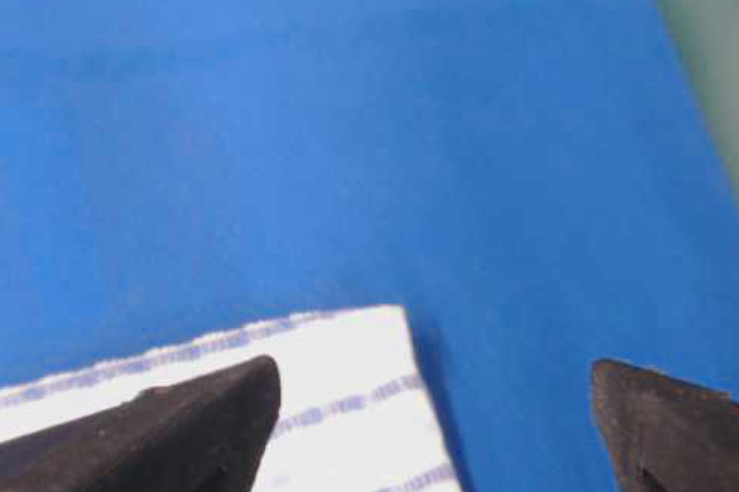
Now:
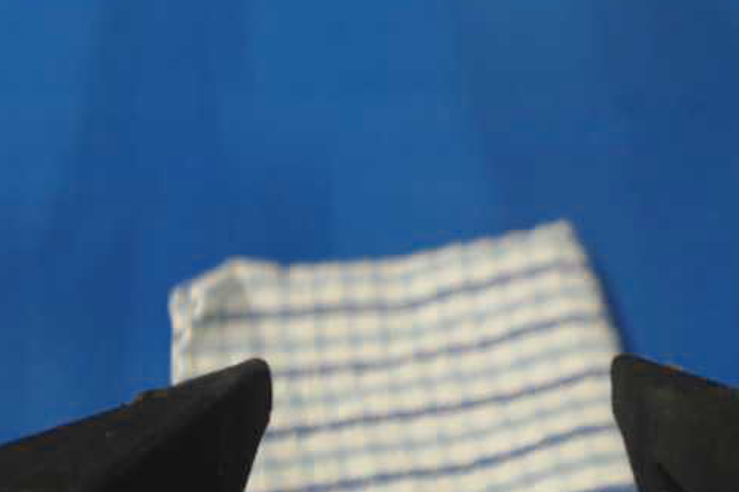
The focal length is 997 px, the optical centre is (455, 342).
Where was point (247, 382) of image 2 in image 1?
on the gripper
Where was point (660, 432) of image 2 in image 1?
on the gripper
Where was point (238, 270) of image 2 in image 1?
out of view
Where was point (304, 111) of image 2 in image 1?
out of view
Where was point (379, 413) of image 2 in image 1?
out of view
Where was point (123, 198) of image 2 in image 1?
out of view
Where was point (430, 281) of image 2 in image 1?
out of view
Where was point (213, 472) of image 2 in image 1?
on the gripper
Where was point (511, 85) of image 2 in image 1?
out of view
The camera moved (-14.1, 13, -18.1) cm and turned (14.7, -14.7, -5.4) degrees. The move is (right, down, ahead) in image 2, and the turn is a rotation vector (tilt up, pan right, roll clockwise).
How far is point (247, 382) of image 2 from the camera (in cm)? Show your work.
In image 1: it moves with the camera, so can't triangulate
Estimated depth ≈ 14.2 cm
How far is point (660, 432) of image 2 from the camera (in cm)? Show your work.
In image 1: it moves with the camera, so can't triangulate
Estimated depth ≈ 13.0 cm
